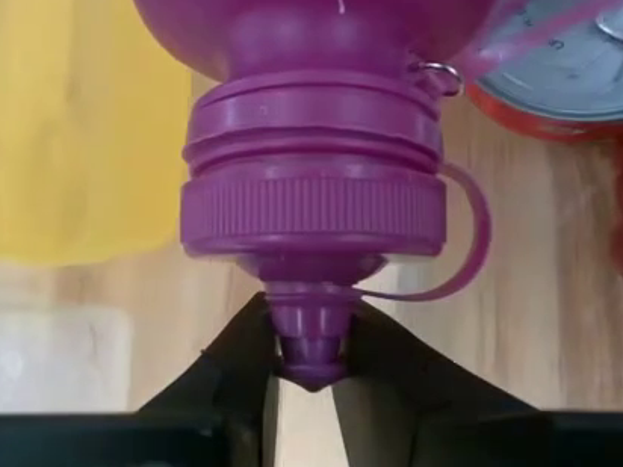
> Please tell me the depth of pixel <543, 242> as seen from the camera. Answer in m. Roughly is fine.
0.17
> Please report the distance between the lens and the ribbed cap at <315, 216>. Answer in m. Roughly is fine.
0.07
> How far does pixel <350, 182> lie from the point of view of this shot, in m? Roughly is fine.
0.08
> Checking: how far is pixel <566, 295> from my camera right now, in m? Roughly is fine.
0.17
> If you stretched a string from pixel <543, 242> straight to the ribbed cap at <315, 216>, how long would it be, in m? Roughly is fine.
0.13
